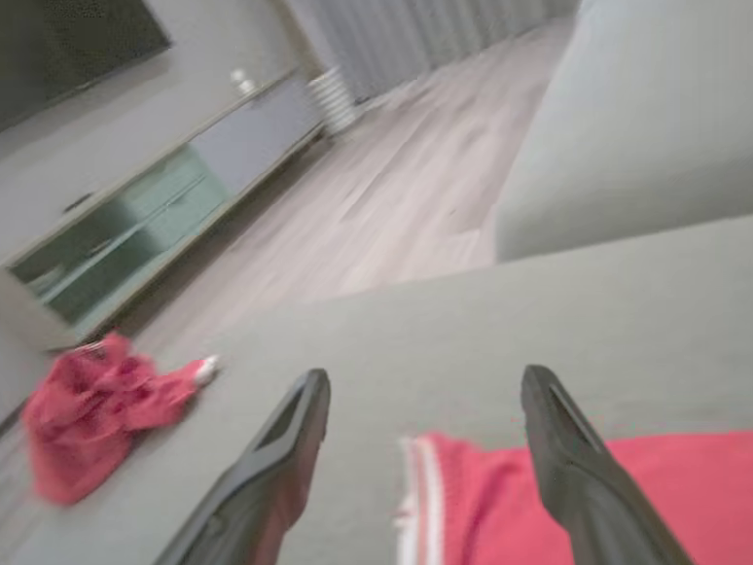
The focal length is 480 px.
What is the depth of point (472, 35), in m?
3.463
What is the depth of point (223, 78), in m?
2.853
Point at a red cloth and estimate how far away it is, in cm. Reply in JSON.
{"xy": [103, 396], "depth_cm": 47.5}
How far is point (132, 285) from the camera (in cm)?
206.0
